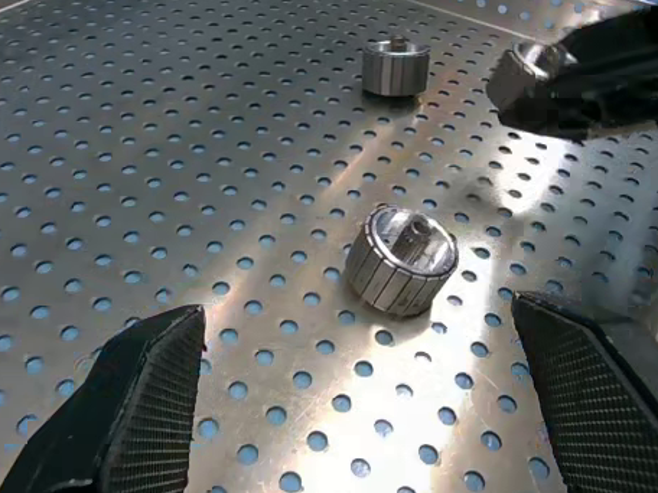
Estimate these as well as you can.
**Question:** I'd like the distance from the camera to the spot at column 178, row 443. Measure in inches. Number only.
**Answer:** 3

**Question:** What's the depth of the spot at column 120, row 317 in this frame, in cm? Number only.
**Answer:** 20

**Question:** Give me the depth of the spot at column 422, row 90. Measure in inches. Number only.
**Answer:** 12

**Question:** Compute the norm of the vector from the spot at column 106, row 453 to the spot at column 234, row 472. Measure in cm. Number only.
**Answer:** 11

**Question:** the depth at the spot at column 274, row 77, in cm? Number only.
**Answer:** 31

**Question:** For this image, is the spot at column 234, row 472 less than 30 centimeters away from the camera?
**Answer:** yes

